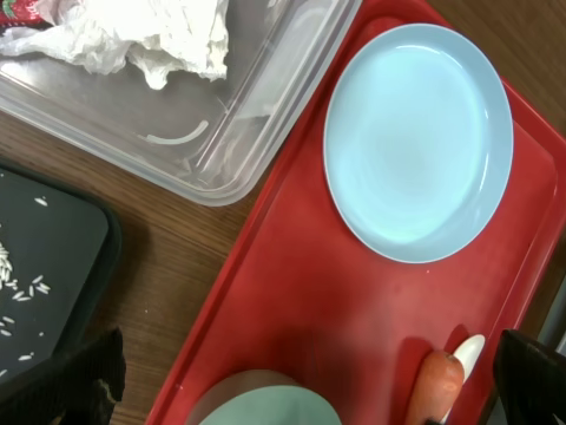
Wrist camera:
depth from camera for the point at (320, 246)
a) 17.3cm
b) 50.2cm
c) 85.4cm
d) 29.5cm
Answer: d
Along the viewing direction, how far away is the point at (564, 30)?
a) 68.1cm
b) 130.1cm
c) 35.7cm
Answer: c
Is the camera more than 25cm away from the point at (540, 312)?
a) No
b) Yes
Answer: b
